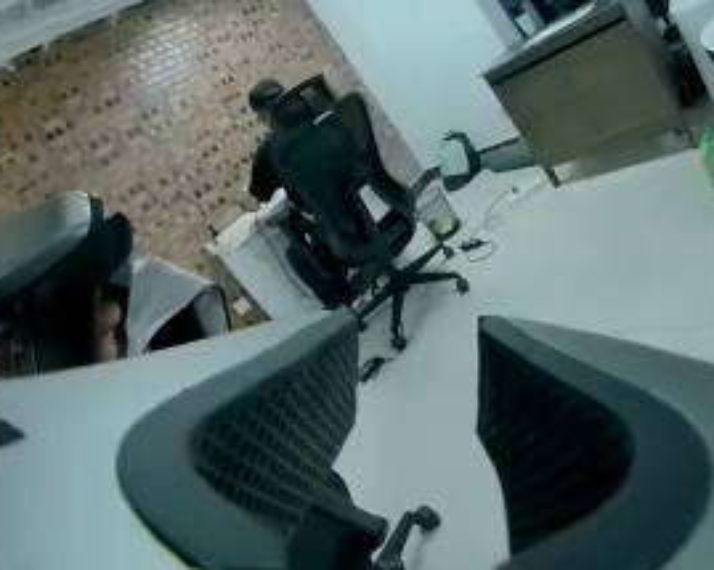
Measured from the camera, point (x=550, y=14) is 1.93 m away.
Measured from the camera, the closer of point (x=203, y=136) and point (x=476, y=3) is point (x=476, y=3).
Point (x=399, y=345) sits 1.87 m from the camera.
